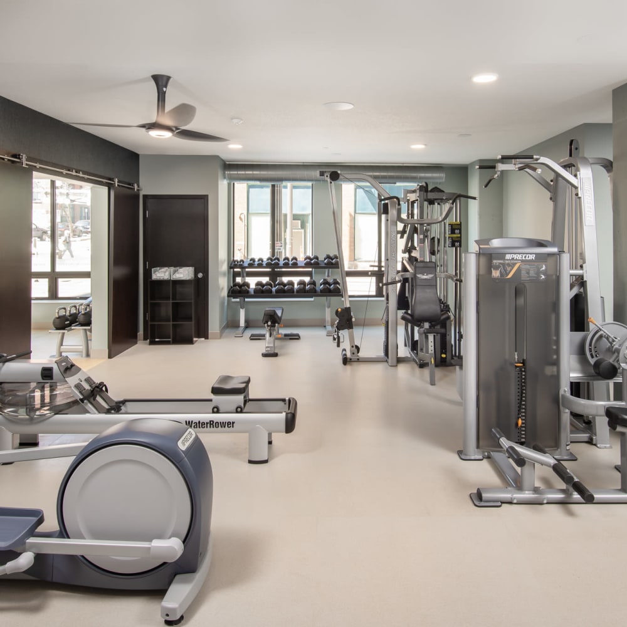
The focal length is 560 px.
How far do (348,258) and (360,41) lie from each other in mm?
6330

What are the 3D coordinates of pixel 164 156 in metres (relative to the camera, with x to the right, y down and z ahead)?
(-2.04, -2.15, 7.61)

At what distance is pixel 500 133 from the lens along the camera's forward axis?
613 cm

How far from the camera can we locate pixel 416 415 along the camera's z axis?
4250 mm

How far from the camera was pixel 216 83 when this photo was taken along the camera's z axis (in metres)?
4.34

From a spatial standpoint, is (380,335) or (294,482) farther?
(380,335)

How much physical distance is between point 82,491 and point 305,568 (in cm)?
88

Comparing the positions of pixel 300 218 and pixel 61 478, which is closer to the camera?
pixel 61 478

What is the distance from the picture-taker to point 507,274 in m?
3.12

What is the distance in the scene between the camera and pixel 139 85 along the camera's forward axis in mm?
4363

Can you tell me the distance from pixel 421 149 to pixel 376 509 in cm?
558

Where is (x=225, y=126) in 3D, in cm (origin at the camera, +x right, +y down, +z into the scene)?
(-94, -198, 589)

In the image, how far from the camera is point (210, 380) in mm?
5305

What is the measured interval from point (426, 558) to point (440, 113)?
431 centimetres

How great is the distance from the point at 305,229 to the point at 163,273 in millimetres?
2953

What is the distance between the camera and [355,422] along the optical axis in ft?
13.3

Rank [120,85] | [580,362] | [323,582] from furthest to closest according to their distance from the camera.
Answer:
[120,85]
[580,362]
[323,582]

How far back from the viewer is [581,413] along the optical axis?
9.30ft

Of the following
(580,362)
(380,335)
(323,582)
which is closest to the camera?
(323,582)

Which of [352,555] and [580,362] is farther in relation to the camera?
[580,362]

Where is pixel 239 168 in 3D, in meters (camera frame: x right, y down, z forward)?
(-1.08, -2.09, 8.05)

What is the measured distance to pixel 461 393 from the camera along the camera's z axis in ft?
13.3

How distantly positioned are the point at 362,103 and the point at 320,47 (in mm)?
1474
